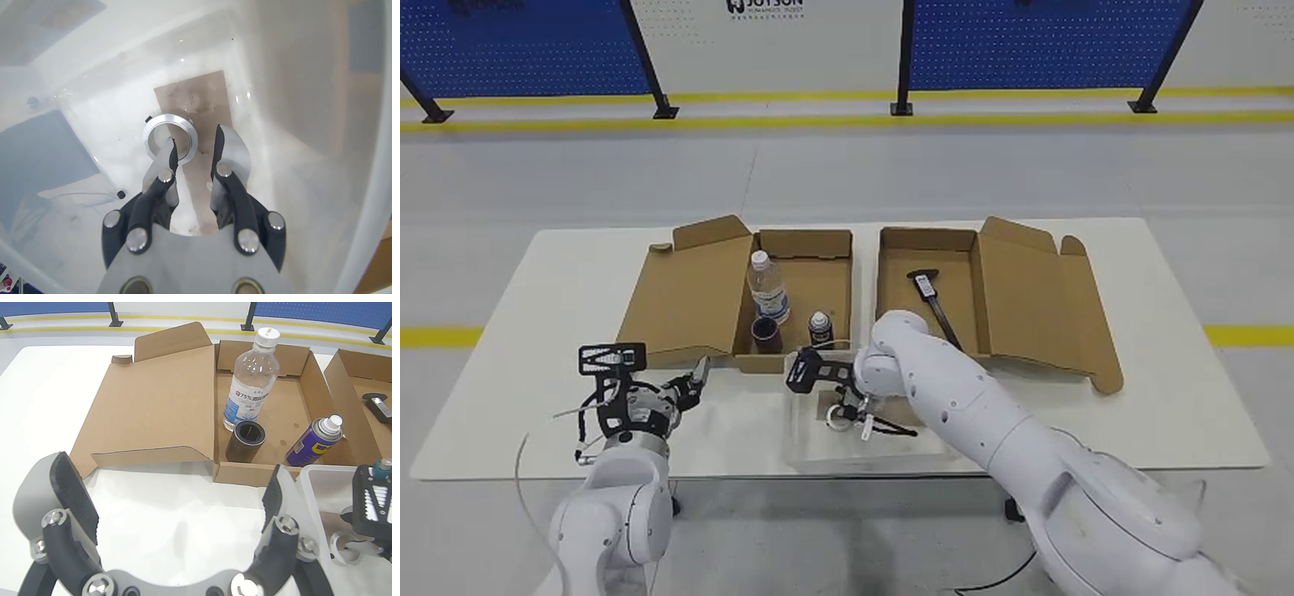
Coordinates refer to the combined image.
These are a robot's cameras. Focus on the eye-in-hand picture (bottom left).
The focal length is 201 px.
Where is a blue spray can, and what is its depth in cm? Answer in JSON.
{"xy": [312, 440], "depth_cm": 29.2}
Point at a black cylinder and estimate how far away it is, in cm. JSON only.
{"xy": [246, 440], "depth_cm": 30.7}
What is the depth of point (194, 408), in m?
0.361
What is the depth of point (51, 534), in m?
0.078
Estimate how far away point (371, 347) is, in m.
1.934
